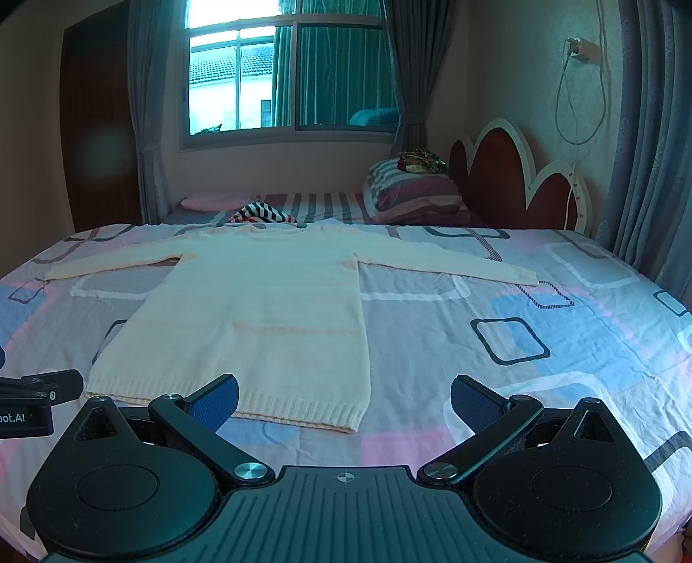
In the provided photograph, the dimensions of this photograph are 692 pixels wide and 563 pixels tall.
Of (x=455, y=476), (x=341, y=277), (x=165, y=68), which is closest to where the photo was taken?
(x=455, y=476)

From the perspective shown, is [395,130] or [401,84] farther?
[395,130]

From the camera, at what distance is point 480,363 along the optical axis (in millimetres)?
396

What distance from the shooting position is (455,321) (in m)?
0.477

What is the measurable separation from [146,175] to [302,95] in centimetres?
126.2

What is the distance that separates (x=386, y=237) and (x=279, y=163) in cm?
166.6

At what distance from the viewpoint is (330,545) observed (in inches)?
1.52

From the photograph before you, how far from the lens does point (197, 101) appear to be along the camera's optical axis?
1910 mm

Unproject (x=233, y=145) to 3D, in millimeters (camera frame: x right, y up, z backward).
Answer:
(-787, 1093, -2018)

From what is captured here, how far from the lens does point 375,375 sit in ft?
1.243

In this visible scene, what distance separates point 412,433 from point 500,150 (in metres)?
1.622

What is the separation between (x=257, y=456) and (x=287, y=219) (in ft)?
3.775

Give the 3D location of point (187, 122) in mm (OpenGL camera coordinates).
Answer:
(-1173, 1319, -1942)

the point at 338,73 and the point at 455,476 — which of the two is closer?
the point at 455,476

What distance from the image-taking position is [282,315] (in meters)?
0.465

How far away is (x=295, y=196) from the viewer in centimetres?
212.8

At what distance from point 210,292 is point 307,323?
18.7 centimetres

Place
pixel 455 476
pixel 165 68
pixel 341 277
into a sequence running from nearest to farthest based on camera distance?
pixel 455 476
pixel 341 277
pixel 165 68

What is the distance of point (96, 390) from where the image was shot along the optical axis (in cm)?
29.2

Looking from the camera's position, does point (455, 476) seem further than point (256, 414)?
No

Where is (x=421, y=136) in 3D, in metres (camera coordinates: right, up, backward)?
(0.544, 1.145, -2.016)

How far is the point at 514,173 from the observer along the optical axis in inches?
52.22

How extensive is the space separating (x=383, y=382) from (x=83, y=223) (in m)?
2.960
